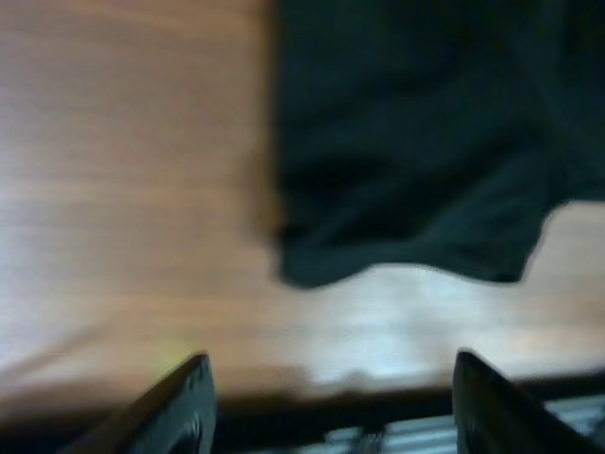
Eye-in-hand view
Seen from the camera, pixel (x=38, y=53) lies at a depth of 14.8 cm.
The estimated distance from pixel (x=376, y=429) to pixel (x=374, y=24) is 24.1 cm.
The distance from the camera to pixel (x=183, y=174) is 17.8 cm.
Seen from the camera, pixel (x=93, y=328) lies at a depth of 21.0 cm.
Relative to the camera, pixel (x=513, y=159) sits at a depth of 19.8 cm.
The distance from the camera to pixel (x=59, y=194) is 17.4 cm.
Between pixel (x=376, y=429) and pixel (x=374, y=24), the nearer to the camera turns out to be pixel (x=374, y=24).
